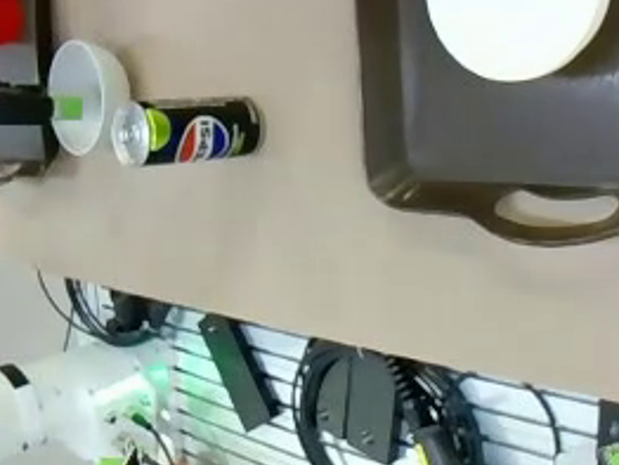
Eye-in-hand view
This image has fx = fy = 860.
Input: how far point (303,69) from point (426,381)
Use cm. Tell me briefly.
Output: Straight-line distance, point (303,69) to point (426,381): 32.5 cm.
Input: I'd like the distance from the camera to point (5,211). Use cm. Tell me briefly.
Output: Point (5,211) lies at roughly 111.6 cm from the camera.
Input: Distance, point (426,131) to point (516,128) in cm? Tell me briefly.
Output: A string stretched from point (426,131) to point (516,128) would measure 7.2 cm.
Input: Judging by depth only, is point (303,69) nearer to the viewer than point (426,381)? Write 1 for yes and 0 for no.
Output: 1
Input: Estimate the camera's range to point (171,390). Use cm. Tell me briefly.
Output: The distance between the lens and point (171,390) is 113.5 cm.
